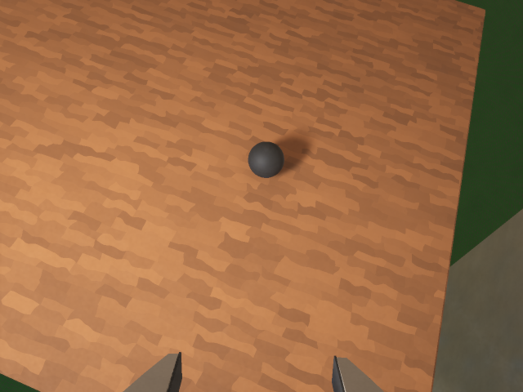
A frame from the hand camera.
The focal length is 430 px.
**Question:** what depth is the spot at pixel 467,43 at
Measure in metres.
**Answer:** Roughly 0.596 metres.

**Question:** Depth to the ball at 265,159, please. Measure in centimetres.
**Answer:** Approximately 41.3 centimetres.

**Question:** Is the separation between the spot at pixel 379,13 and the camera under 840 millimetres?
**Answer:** Yes.

